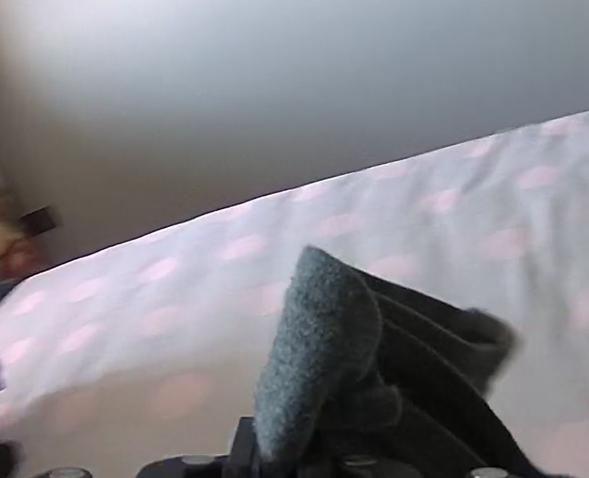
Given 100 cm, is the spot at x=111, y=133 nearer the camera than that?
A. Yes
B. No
B.
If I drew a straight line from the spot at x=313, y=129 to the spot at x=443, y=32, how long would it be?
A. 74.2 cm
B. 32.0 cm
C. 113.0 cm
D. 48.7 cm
D.
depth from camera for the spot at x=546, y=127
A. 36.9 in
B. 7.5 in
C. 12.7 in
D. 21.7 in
A.
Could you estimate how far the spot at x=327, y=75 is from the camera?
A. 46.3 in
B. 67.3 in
B.
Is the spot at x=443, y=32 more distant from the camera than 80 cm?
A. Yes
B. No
A.
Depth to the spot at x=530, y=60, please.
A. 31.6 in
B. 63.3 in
B.
